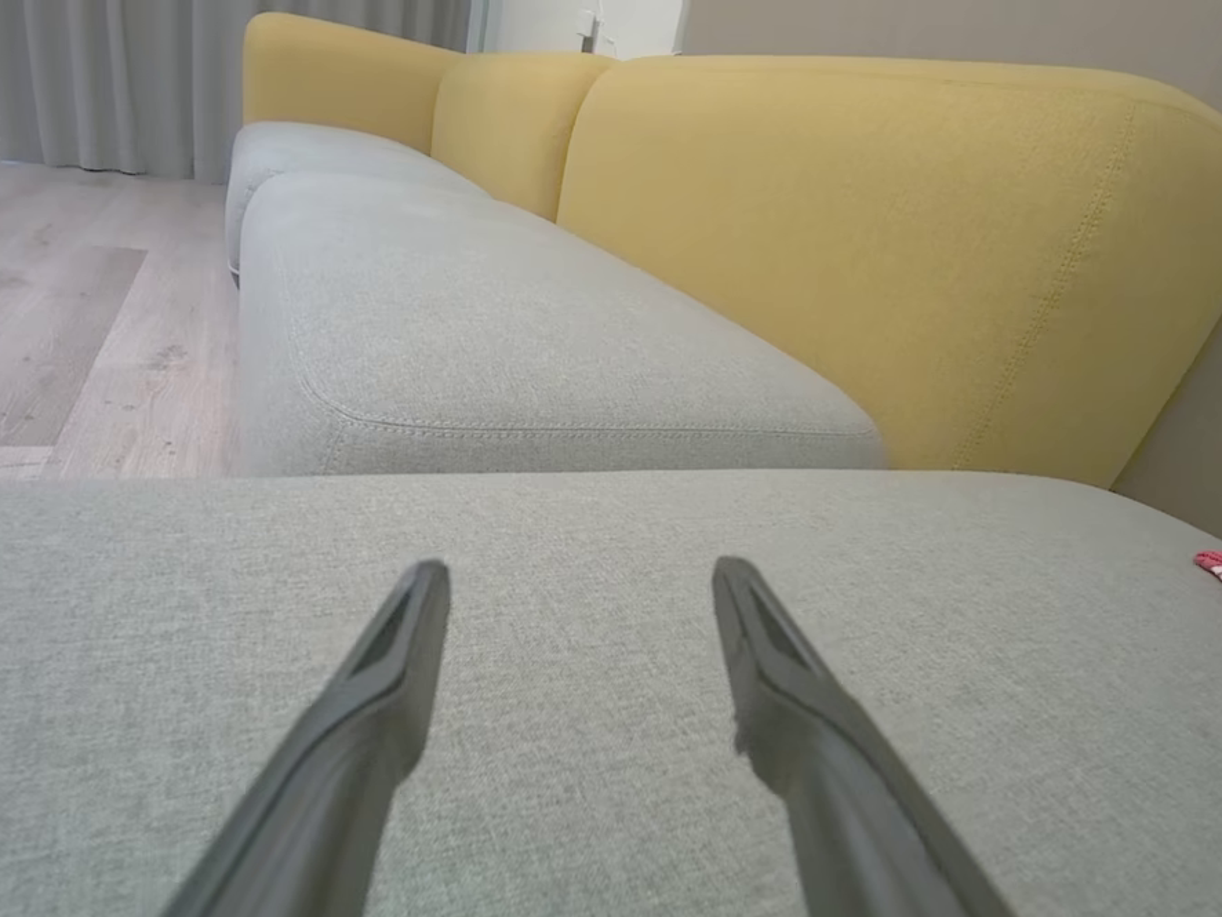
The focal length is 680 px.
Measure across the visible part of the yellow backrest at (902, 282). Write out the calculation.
Real size: about 42.0 cm
Edges: (888, 445), (922, 62)
Size in the image = sqrt((922 - 888)^2 + (445 - 62)^2) = 385 px
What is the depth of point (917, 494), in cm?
40.8
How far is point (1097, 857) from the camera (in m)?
0.17
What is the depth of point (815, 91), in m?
0.82
